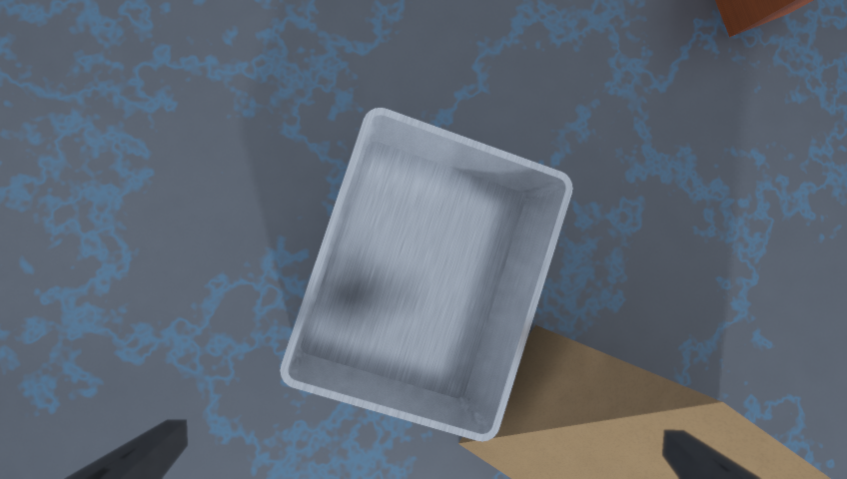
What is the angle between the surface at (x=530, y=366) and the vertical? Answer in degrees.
0

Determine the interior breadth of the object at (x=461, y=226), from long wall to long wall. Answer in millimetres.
105

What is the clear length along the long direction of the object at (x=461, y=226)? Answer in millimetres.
136

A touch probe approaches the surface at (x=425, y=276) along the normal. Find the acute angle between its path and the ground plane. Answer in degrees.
90

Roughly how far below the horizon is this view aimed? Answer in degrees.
82

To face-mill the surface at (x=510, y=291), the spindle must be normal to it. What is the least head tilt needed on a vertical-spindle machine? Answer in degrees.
90

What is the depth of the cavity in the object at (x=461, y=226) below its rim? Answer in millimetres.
65

